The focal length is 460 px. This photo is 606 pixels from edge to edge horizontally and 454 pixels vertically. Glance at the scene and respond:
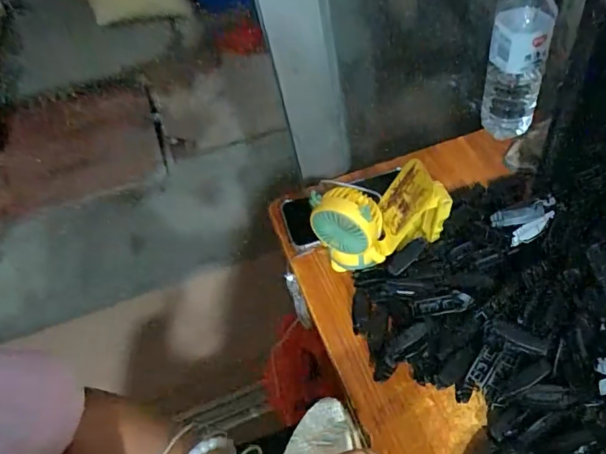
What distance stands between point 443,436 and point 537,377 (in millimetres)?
96

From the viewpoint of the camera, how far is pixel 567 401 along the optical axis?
0.33 meters

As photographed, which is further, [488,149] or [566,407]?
[488,149]

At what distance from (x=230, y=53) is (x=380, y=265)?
1.72 metres

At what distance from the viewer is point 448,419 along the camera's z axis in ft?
1.24

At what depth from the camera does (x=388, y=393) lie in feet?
1.34

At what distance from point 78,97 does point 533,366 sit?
2048 mm

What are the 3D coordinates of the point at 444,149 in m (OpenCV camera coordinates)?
(0.200, -0.108, 0.626)

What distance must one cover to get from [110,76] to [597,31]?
202.4 centimetres

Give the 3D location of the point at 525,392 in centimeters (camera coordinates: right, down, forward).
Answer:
(18.9, 14.1, 35.3)

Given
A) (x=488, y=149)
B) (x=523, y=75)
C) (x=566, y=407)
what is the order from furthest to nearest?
(x=488, y=149) > (x=523, y=75) > (x=566, y=407)

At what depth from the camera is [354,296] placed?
474mm

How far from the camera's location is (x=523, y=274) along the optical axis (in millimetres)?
391

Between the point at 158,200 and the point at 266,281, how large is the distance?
545mm

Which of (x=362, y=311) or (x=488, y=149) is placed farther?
(x=488, y=149)

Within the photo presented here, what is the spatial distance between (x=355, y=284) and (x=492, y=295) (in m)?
0.14

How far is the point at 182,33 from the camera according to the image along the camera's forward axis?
2089 millimetres

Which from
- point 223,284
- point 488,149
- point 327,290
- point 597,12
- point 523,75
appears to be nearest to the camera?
point 597,12

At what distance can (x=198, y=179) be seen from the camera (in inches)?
65.45

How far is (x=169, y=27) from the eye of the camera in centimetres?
215.0

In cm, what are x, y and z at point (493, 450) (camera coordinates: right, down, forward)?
(15.7, 18.6, 34.6)

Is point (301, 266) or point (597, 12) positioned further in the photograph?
point (301, 266)

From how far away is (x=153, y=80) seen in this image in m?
1.99
